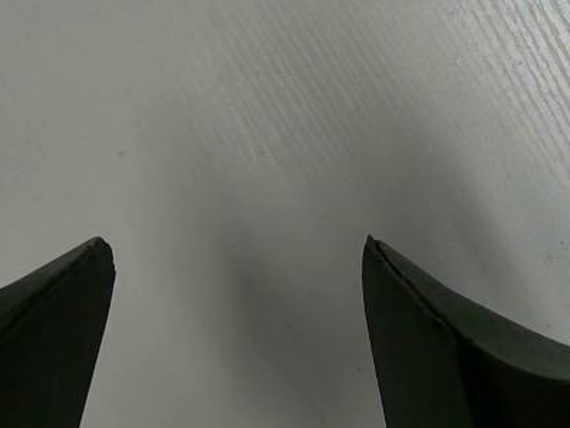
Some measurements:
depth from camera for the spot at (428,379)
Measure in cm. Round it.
The depth is 10 centimeters.
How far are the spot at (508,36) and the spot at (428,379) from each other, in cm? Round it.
16 centimeters or so.
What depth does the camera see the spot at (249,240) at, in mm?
Roughly 258 millimeters from the viewpoint.
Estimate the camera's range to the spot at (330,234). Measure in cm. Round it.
Looks like 25 centimeters.
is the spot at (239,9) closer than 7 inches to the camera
No.
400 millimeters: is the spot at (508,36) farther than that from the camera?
No.
